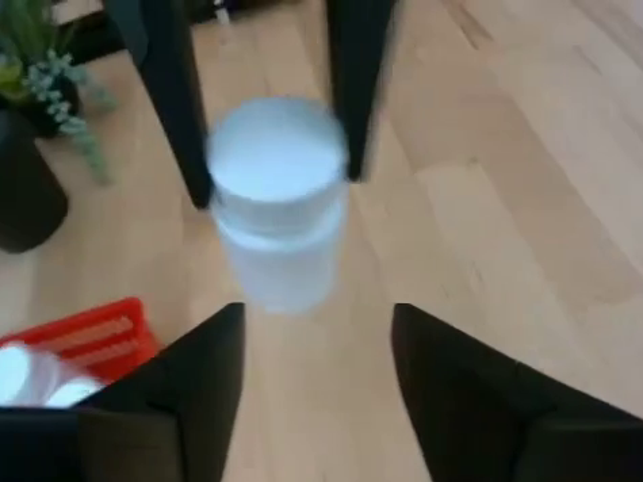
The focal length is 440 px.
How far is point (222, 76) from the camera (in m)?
0.45
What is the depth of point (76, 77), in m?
0.44
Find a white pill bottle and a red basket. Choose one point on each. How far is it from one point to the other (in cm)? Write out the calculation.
White pill bottle: at (276, 142), depth ≈ 11.6 cm
Red basket: at (102, 339), depth ≈ 29.2 cm
Offset across the image ≈ 14.3 cm
Depth offset = 29.2 - 11.6 = 17.6 cm
Distance = √(offset across the image² + depth offset²) = √(14.3² + 17.6²) = 22.7 cm
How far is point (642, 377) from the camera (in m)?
0.23
